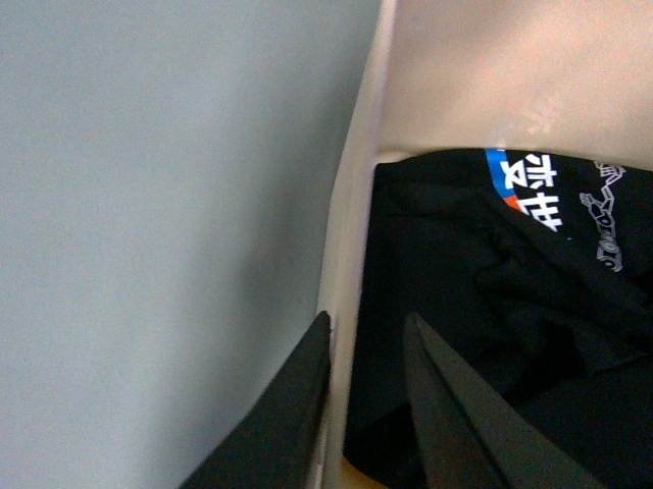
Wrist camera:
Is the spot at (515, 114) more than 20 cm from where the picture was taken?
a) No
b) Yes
b
